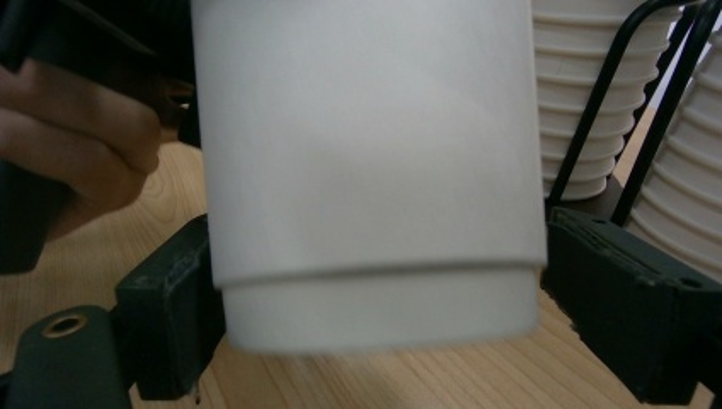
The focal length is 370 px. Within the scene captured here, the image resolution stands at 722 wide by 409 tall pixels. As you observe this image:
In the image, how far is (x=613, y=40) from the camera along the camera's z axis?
176mm

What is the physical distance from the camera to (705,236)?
0.165 m

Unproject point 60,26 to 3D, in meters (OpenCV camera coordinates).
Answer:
(-0.083, -0.050, 0.102)

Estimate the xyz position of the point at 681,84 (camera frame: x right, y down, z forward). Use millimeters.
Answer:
(142, -53, 161)

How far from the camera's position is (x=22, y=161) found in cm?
10.3

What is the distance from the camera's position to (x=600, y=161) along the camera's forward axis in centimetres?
22.1

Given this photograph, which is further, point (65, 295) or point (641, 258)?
point (65, 295)

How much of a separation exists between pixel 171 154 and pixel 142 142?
21.6cm

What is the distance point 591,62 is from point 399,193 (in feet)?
0.615

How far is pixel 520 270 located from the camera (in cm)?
6.2

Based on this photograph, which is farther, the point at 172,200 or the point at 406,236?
the point at 172,200

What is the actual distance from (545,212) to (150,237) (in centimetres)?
24.4

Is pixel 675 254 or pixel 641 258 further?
pixel 675 254

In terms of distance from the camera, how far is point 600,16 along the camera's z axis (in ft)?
0.580

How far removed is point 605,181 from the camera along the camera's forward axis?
0.241 metres

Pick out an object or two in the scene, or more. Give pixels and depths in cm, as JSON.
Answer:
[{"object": "cup", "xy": [366, 171], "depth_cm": 5.6}, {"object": "stacks", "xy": [578, 103], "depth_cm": 20.0}]

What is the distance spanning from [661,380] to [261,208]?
0.254ft

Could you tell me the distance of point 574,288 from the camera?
8.0 cm
